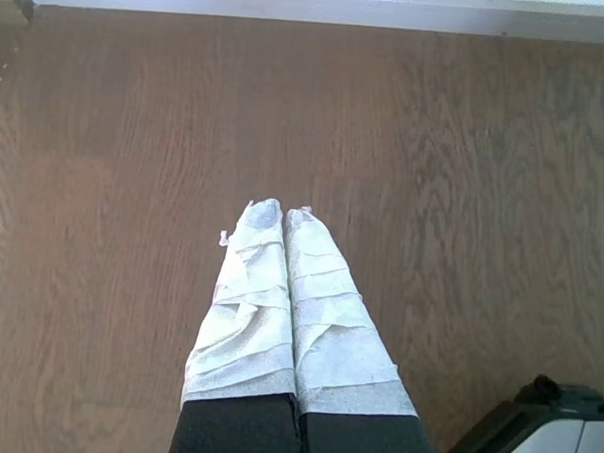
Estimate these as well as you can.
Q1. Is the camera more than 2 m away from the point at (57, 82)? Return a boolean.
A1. False

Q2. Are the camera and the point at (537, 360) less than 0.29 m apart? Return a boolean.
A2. False

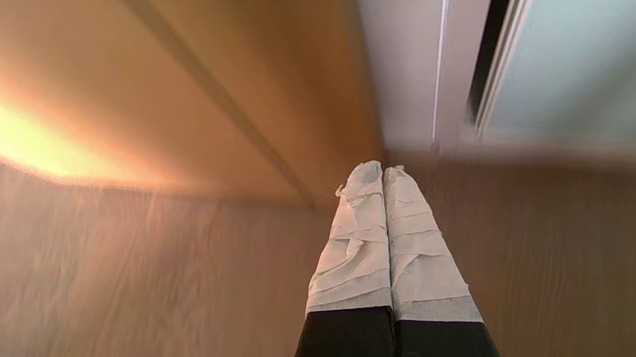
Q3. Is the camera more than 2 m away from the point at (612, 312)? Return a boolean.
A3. False

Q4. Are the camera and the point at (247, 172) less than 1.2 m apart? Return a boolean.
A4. True

